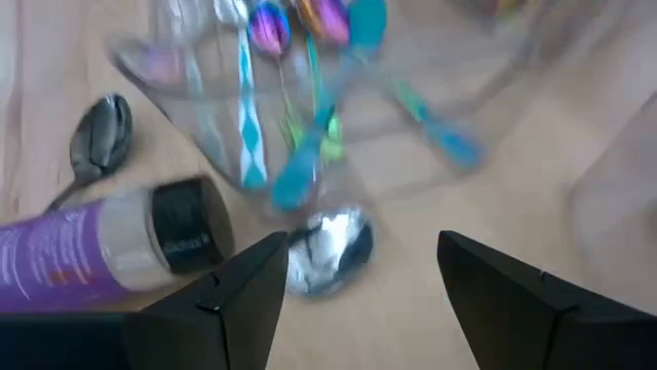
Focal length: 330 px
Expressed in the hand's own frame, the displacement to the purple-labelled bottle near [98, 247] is 0.106 m left, 0.015 m down and 0.021 m forward.
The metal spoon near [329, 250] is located 0.065 m from the end effector's fingertips.
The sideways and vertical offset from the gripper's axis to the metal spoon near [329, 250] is 0.011 m left and 0.036 m down.
